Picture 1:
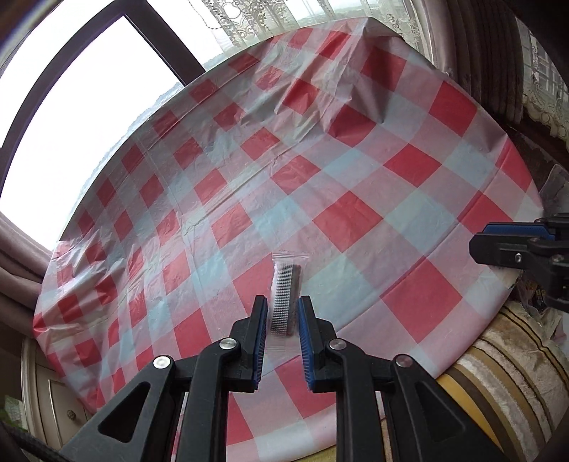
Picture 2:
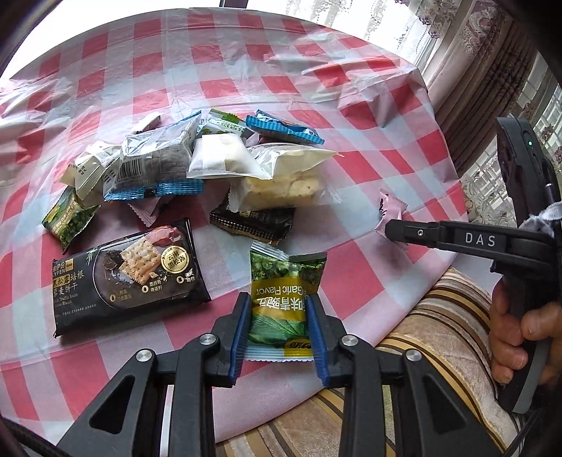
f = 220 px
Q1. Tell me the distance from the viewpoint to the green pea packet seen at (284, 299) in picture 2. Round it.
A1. 11 cm.

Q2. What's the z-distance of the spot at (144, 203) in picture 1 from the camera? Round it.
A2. 40 cm.

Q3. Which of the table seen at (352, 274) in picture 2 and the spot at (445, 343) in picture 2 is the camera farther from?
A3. The table seen at (352, 274) in picture 2.

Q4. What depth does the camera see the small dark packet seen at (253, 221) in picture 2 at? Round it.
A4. 16 cm.

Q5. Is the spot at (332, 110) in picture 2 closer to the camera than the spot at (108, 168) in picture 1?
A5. Yep.

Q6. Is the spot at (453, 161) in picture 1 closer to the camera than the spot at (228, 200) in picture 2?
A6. Nope.

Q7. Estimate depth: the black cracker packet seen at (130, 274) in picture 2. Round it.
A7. 12 cm.

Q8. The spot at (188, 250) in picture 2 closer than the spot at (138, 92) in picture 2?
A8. Yep.

